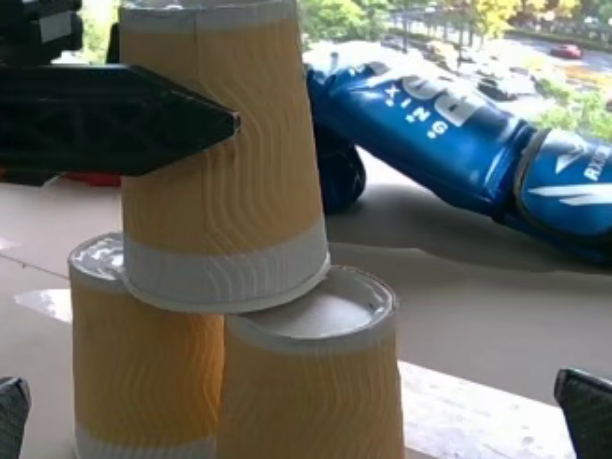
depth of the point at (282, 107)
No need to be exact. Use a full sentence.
The distance between the camera and the point at (282, 107) comes out to 22cm.
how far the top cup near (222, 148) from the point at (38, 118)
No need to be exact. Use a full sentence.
The distance separating the top cup near (222, 148) and the point at (38, 118) is roughly 5cm.
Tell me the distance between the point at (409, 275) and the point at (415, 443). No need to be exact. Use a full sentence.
The 3D distance between the point at (409, 275) and the point at (415, 443) comes to 16cm.
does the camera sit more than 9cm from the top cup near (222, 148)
Yes
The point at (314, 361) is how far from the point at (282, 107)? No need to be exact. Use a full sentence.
The segment joining the point at (282, 107) and the point at (314, 361) has a length of 7cm.
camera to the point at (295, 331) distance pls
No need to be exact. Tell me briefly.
The camera depth at the point at (295, 331) is 22cm.
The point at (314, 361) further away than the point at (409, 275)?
No
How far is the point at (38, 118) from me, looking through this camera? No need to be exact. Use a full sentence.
The camera sees the point at (38, 118) at a depth of 21cm.
